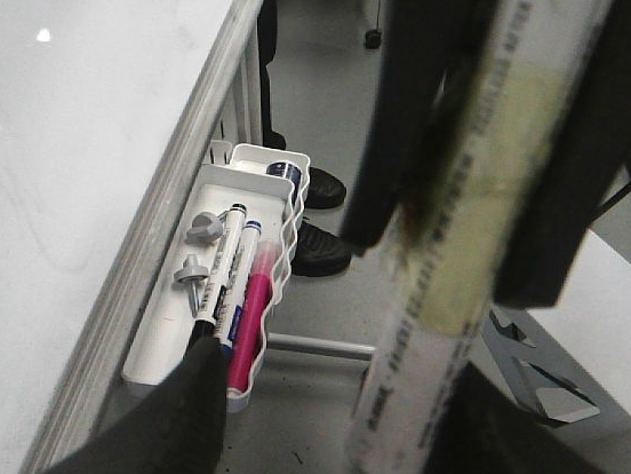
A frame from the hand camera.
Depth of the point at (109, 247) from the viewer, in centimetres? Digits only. 24.4
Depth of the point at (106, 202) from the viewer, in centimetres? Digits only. 25.1
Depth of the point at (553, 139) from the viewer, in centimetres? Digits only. 8.6
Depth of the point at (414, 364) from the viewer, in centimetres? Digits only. 9.7
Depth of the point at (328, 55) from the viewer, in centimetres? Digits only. 183.9
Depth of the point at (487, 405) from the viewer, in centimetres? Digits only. 8.7
